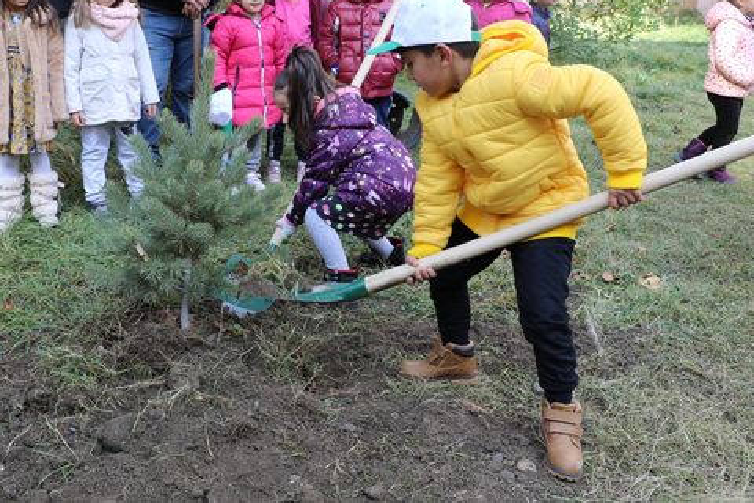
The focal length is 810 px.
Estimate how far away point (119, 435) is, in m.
2.621
